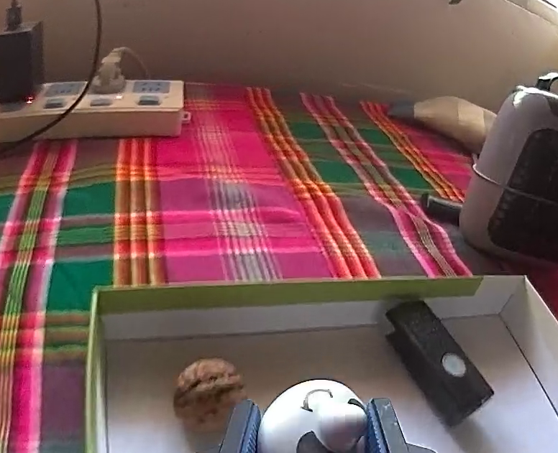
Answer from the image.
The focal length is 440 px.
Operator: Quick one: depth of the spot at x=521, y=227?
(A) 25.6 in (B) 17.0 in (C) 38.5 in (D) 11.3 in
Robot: D
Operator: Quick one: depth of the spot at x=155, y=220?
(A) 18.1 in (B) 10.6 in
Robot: B
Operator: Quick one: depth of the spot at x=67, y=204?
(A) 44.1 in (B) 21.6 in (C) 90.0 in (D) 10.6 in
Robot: D
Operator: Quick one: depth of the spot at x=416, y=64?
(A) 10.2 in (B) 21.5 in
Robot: B
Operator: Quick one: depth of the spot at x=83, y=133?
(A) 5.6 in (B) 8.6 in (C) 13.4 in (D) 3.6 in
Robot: C
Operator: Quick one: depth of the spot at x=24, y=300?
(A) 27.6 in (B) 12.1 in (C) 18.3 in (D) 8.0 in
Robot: D
